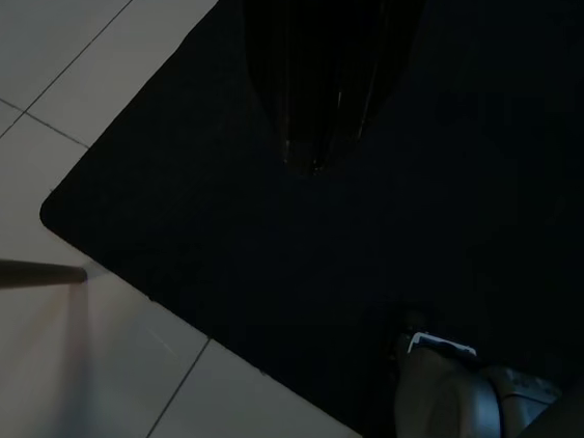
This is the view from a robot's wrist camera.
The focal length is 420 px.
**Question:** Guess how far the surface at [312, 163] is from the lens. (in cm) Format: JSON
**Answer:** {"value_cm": 9}

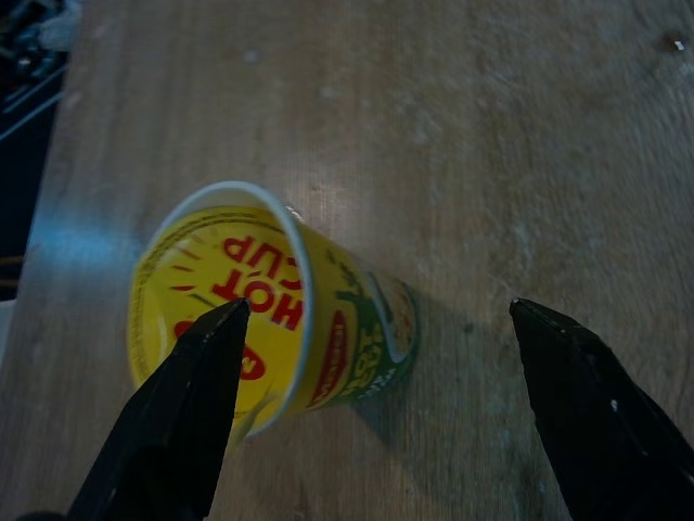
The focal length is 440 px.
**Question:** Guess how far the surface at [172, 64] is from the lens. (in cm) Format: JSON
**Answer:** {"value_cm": 37}

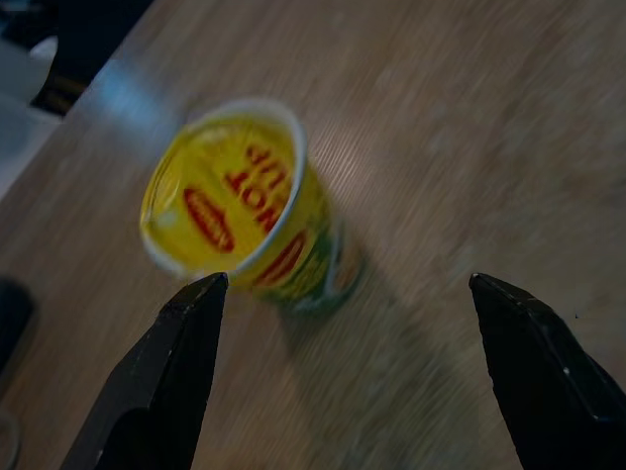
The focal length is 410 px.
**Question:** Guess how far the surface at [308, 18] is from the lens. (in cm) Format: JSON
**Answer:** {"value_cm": 38}

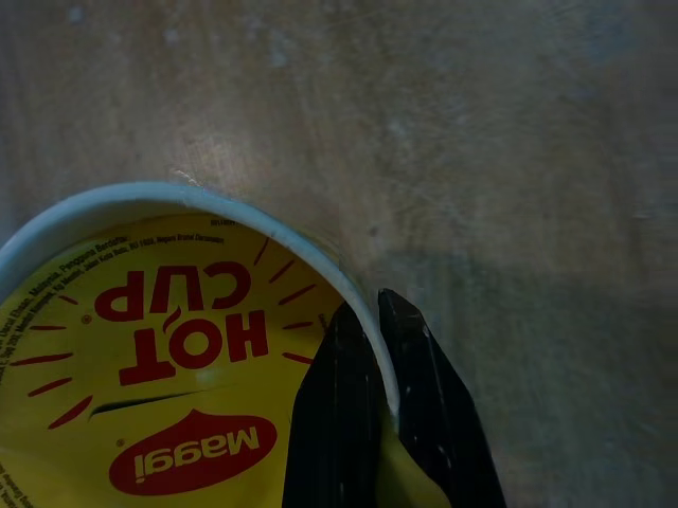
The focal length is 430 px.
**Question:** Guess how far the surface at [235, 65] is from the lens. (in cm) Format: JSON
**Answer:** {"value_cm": 23}

